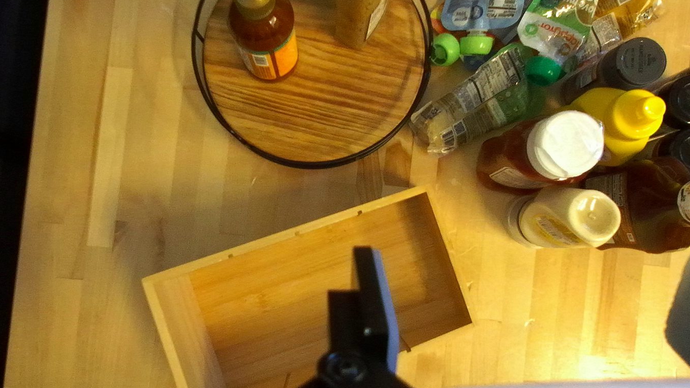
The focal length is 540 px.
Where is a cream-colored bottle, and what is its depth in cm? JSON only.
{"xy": [568, 218], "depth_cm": 43.4}
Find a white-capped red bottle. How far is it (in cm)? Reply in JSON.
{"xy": [558, 147], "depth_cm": 42.2}
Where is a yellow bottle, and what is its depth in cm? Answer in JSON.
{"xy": [614, 123], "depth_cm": 43.8}
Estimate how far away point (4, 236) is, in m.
0.773
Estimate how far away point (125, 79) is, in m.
0.581
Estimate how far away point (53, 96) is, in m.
0.582
